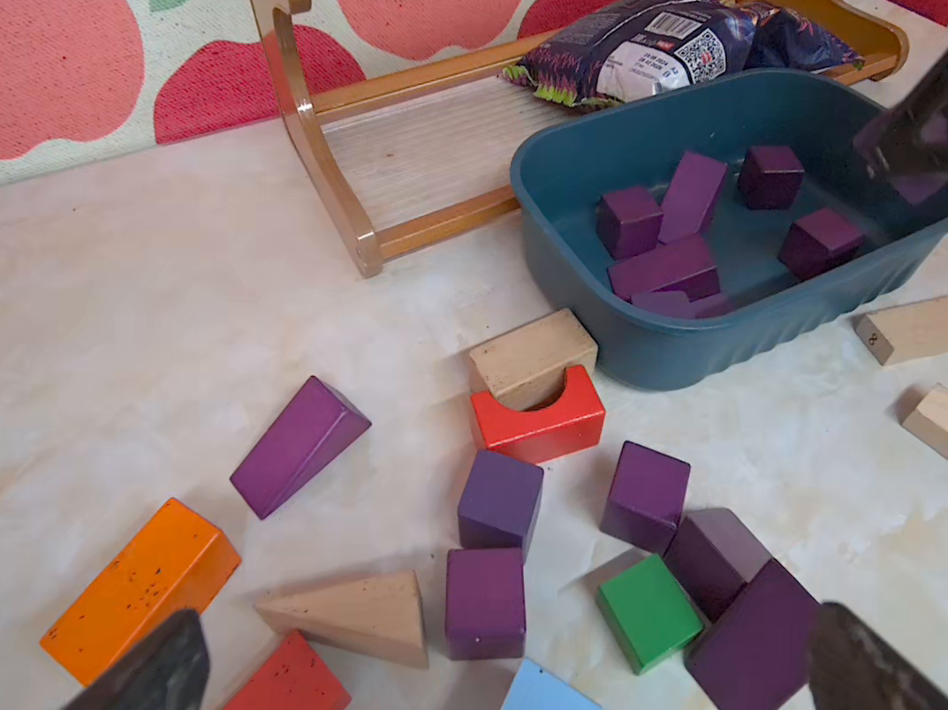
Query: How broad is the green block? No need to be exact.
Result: 3 cm
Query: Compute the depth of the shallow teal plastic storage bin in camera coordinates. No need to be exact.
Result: 37 cm
